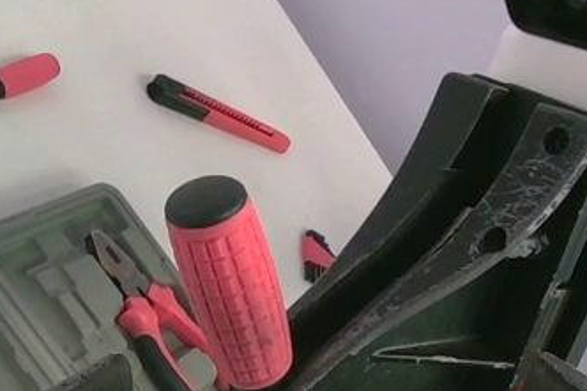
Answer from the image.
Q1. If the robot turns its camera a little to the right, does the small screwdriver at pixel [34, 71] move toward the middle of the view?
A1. no

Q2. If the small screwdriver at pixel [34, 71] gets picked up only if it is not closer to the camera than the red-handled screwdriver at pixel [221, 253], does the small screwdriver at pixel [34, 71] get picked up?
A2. yes

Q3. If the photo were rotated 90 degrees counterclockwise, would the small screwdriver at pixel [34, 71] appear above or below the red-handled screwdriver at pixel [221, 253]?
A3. below

